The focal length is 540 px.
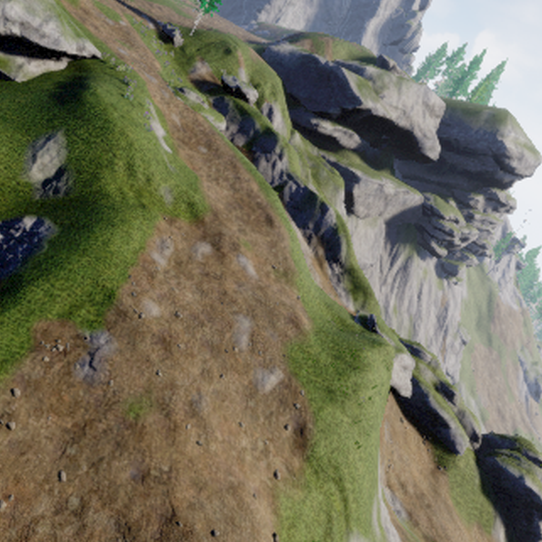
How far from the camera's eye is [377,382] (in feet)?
99.0

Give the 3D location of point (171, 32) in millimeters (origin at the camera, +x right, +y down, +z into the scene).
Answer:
(-10620, -25907, 54585)

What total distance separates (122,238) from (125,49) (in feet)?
81.1

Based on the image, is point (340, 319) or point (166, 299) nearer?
point (166, 299)

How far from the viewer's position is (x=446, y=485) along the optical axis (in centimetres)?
4176

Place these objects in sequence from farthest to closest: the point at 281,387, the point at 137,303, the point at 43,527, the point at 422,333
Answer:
the point at 422,333
the point at 281,387
the point at 137,303
the point at 43,527

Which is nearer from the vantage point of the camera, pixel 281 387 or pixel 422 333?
pixel 281 387

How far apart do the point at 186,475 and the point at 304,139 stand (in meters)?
51.6

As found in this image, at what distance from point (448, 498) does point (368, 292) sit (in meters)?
14.6

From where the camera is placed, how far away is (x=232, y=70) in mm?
56996

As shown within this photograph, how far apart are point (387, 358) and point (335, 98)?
42.2 meters

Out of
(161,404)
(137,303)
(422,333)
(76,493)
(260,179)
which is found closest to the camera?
(76,493)

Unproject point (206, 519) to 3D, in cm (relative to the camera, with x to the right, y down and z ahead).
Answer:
(-215, 741, 1801)

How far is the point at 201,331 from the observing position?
2451 cm

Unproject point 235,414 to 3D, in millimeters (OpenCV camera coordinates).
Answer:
(-1602, 5485, 22811)

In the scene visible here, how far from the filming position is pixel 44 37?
103ft

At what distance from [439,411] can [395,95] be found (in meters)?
42.3

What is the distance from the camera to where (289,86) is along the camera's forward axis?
67167 millimetres

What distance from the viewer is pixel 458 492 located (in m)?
42.2

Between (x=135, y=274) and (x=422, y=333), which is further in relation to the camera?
(x=422, y=333)

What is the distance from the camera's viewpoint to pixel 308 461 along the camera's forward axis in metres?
24.1

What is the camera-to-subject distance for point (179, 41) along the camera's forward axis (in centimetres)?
5498

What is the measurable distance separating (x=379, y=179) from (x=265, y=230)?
41.1m
